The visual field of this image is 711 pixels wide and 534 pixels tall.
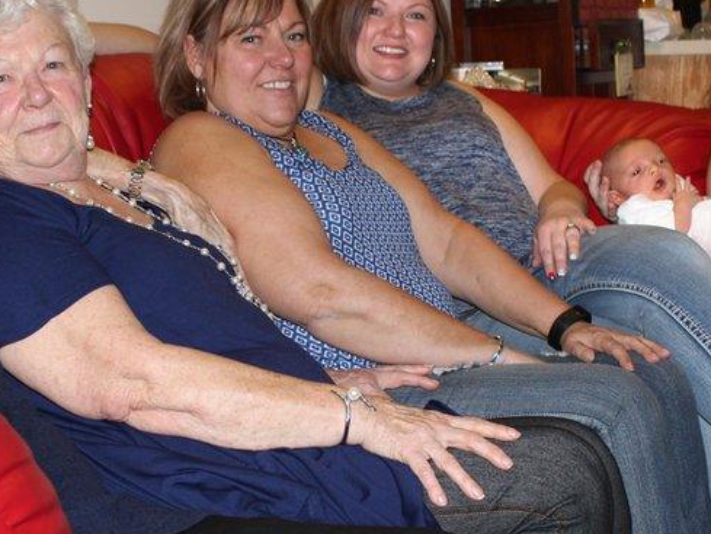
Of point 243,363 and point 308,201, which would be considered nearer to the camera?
point 243,363

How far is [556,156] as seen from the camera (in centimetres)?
267

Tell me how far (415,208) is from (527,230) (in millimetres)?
256

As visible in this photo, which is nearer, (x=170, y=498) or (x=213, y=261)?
(x=170, y=498)

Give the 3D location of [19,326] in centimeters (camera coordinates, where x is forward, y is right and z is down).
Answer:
(123, -36, 6)

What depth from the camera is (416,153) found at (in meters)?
2.29

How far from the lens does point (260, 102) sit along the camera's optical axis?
6.24 feet

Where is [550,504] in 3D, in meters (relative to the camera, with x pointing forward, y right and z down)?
(1.35, 0.23, 0.27)

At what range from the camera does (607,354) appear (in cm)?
180

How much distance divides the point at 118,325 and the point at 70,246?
127mm

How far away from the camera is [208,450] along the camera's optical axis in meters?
1.30

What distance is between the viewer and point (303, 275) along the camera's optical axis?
1.71 m

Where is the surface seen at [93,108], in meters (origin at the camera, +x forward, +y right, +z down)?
(2.02, -0.45, -0.27)

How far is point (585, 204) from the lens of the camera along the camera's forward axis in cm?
233

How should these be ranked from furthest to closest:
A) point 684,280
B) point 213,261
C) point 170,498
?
point 684,280 → point 213,261 → point 170,498

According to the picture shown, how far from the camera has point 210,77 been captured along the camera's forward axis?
6.33 feet

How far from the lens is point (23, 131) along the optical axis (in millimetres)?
1546

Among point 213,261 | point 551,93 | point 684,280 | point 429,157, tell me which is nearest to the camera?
point 213,261

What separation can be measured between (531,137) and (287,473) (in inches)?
57.8

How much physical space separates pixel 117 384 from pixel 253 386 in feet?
0.49

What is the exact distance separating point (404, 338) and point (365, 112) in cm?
77

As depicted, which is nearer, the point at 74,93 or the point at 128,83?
the point at 74,93

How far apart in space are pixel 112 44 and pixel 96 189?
0.71m
